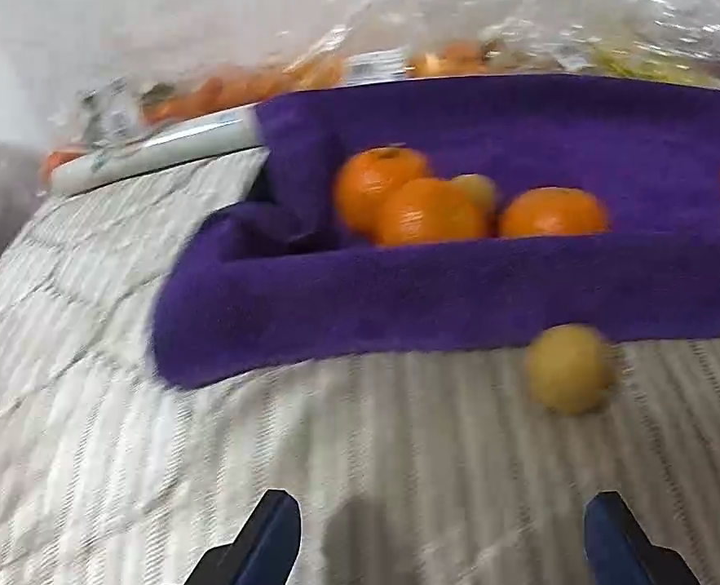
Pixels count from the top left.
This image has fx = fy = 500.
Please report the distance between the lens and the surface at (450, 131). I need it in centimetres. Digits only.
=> 30.8
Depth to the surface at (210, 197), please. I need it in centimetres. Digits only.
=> 31.4
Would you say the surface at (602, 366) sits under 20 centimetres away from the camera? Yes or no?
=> yes
